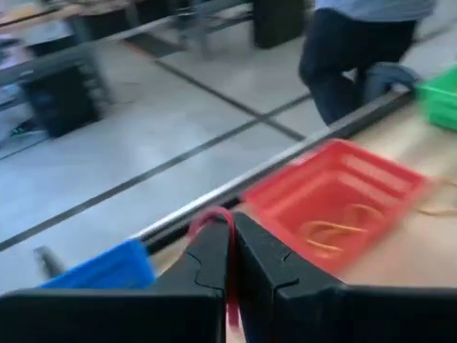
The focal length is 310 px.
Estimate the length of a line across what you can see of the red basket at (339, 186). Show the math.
True span ≈ 11.6 cm
Opposite edges: (301, 158), (379, 236)
Apparent span = √((379 − 301)² + (236 − 158)²) = 110 px
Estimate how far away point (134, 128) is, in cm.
258.2
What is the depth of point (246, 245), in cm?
7.9
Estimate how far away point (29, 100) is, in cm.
250.0
